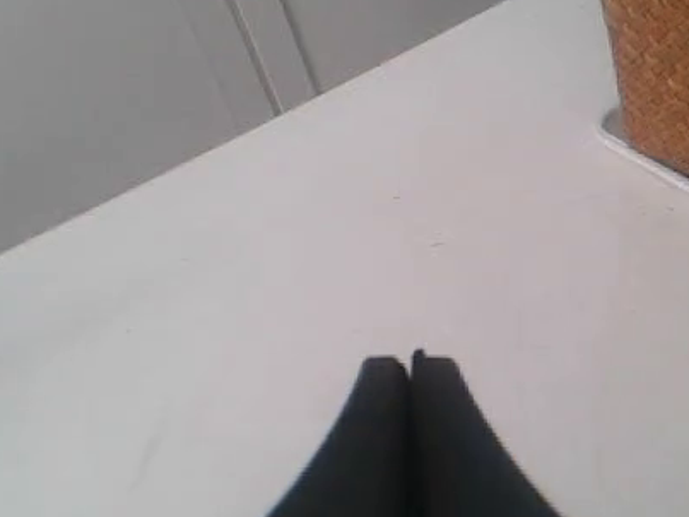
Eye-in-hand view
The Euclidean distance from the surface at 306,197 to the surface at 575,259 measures 9.1 inches.
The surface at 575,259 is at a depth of 18.1 inches.
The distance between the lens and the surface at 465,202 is 21.5 inches.
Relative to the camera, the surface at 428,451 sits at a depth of 3.6 inches.
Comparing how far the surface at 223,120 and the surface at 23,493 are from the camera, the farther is the surface at 223,120.
